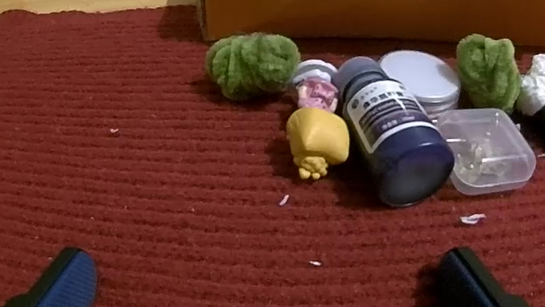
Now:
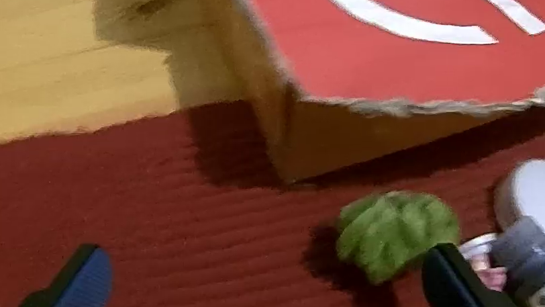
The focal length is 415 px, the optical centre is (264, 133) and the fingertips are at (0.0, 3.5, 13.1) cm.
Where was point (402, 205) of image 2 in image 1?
[249, 38]
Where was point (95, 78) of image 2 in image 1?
out of view
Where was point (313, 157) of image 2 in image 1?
[225, 14]
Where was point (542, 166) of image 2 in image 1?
[427, 56]
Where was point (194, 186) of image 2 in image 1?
[147, 38]
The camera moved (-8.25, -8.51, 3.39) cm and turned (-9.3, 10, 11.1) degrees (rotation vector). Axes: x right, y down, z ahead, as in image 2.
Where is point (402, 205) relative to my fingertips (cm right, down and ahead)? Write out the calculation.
Match in image 1: (249, 38)
Lens distortion: small
With the camera's turn undone = (249, 38) rotated by (9.3, -10, -11.1) degrees = (146, -27)
Disparity in x = 146 − 402 = -256 px
Pixels from centre = 146 − 264 = -118 px
Depth = (focal length × move right − pixels from centre × move ahead) ÷ disparity = (415 × (-8.25) − (-118) × 3.39) ÷ (-256) = (-3423.75 − (-400.02)) ÷ (-256) = -3023.73 ÷ (-256) = 11.8 cm
Right of the camera ≈ 4.1 cm
Down from the camera ≈ 2.2 cm
From the fingertips = (right, down, depth) − fingertips = (4.1, 2.2, 11.8) − (0.0, 3.5, 13.1) = (4.1, -1.3, -1.3) cm
Between the fingers? maybe
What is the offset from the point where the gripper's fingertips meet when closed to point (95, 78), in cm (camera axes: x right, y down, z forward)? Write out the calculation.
Match in image 1: out of view, so can't triangulate
Depth by eye ≈ 19.2 cm
Right of the camera ≈ -8.4 cm
Down from the camera ≈ -2.7 cm
From the fingertips = (right, down, depth) − fingertips = (-8.4, -2.7, 19.2) − (0.0, 3.5, 13.1) = (-8.4, -6.2, 6.1) cm
Between the fingers? no
